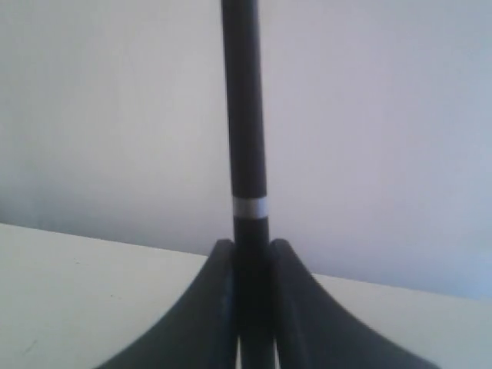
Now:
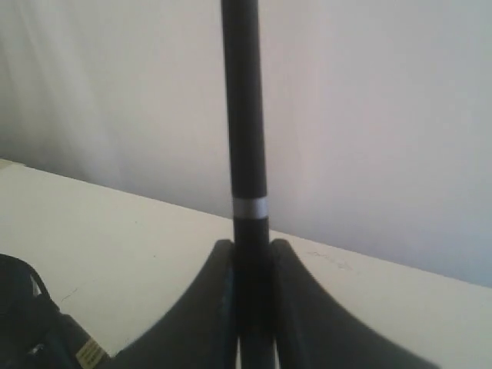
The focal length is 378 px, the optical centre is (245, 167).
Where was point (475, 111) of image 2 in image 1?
[379, 166]
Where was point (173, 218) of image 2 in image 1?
[121, 259]
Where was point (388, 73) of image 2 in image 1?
[319, 137]
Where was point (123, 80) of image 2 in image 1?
[62, 126]
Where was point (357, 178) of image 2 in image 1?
[293, 213]
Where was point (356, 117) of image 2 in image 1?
[294, 167]
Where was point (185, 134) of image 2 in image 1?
[131, 178]
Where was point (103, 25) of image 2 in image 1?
[43, 74]
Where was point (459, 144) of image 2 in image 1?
[368, 188]
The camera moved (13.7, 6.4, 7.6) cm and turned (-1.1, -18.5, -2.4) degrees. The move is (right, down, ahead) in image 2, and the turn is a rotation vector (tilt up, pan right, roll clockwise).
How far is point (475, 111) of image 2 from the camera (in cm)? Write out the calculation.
Match in image 1: (379, 166)
Lens distortion: small
Corrected for the turn = (379, 166) rotated by (1.1, 18.5, 2.4) degrees = (541, 167)
Shift in x = 541 - 475 = 66 px
Pixels from centre = 541 - 245 = 296 px
Depth = (focal length * move right - pixels from centre * move ahead) / shift = (378 * 13.7 - 296 * 7.6) / 66 = (5178.6 - 2249.6) / 66 = 2929 / 66 = 44.4 cm
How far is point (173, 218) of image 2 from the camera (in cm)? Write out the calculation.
Match in image 1: (121, 259)
Lens distortion: small
Corrected for the turn = (121, 259) rotated by (1.1, 18.5, 2.4) degrees = (244, 244)
Shift in x = 244 - 173 = 71 px
Pixels from centre = 244 - 245 = -1 px
Depth = (focal length * move right - pixels from centre * move ahead) / shift = (378 * 13.7 - (-1) * 7.6) / 71 = (5178.6 - (-7.6)) / 71 = 5186.2 / 71 = 73.0 cm
